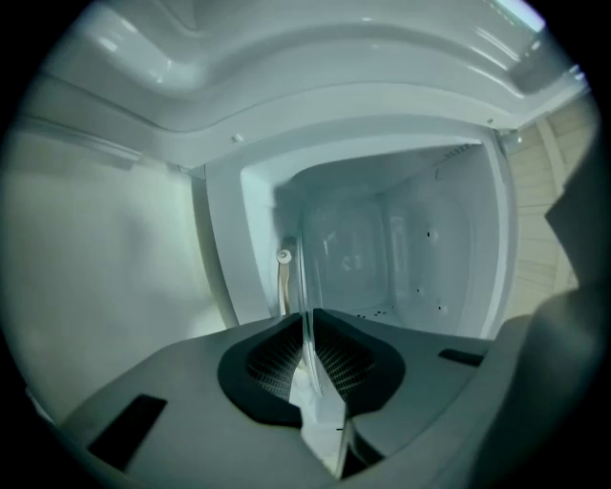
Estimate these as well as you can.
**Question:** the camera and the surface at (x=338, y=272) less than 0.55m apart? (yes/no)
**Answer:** yes

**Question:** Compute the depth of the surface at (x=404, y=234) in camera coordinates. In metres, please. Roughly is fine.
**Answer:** ~0.25m

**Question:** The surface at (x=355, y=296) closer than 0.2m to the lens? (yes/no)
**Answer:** no

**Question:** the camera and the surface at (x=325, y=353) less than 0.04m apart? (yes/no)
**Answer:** no

